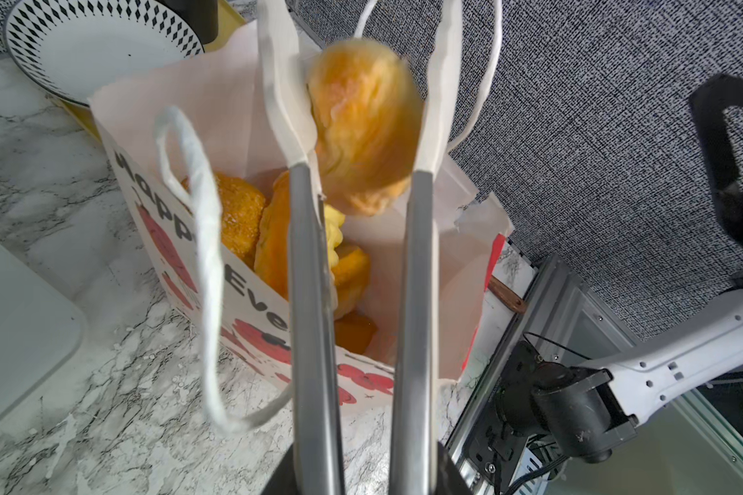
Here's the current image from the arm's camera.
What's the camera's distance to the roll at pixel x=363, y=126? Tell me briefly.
I'd say 0.112m.

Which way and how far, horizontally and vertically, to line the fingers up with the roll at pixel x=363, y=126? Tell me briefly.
You'd go 0.001m right and 0.079m up.

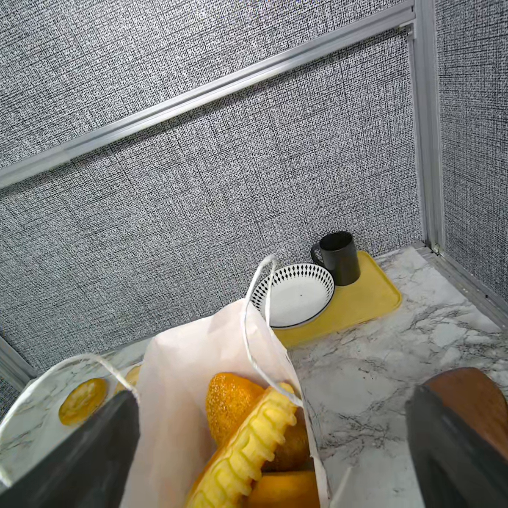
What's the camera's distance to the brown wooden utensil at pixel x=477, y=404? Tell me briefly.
I'd say 0.396m.

